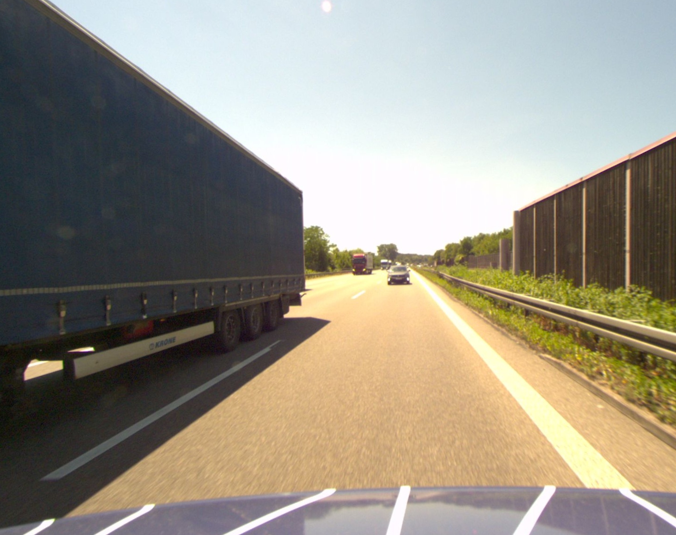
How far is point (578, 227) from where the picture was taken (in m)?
9.58

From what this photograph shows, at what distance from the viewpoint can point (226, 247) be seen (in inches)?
324

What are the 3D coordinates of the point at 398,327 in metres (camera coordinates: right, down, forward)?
(1.70, 1.59, 11.27)

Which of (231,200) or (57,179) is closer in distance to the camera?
(57,179)

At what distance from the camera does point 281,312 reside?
11.6 m

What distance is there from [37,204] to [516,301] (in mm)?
8869

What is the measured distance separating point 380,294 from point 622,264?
16534 millimetres

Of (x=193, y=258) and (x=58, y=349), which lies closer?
(x=58, y=349)

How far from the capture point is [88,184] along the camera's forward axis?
500cm

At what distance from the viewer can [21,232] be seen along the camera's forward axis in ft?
13.6

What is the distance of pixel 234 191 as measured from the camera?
341 inches

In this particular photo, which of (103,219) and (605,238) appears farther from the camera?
(605,238)

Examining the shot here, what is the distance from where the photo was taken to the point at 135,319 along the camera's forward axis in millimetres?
5632

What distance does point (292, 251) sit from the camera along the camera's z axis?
12.6m

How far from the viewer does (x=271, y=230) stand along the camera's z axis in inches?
425

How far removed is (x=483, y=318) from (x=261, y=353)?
21.9ft

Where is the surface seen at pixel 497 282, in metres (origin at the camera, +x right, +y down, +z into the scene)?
(5.65, 0.54, 14.27)

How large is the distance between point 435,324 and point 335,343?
338cm

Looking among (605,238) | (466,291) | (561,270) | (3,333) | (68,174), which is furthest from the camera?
(466,291)

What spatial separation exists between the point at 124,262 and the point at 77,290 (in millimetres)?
754

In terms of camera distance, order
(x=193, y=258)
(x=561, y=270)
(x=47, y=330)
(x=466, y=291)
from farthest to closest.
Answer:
1. (x=466, y=291)
2. (x=561, y=270)
3. (x=193, y=258)
4. (x=47, y=330)

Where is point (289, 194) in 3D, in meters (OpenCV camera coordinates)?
(-1.25, -2.06, 12.48)

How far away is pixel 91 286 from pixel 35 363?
36.1 inches
